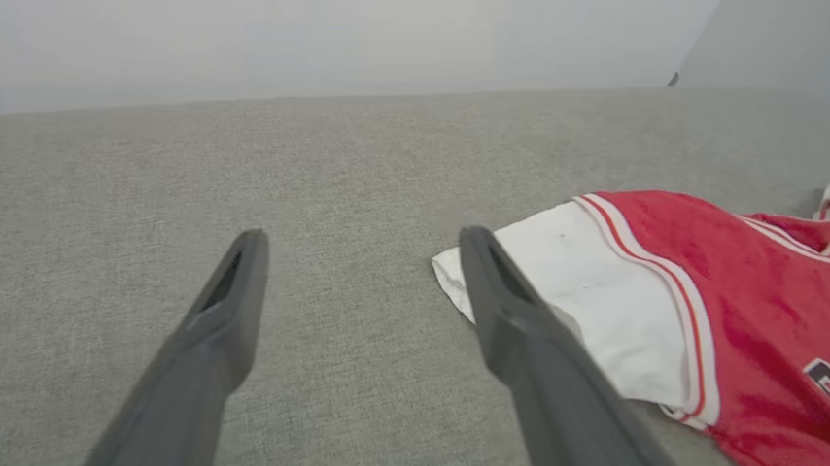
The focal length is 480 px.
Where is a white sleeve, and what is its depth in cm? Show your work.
Position in the image: (605, 293)
Edge pixels: (540, 212), (687, 393)
Size in the image = √((687 − 540)² + (393 − 212)²) = 233 px
Actual size ≈ 12.7 cm
Depth = focal length × actual size ÷ size in the image = 480 × 12.7 ÷ 233 = 26.2 cm
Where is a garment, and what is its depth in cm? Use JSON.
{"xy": [794, 327], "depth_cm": 25.4}
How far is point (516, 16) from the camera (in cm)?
58.2
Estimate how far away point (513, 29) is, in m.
0.595
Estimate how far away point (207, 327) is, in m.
0.075
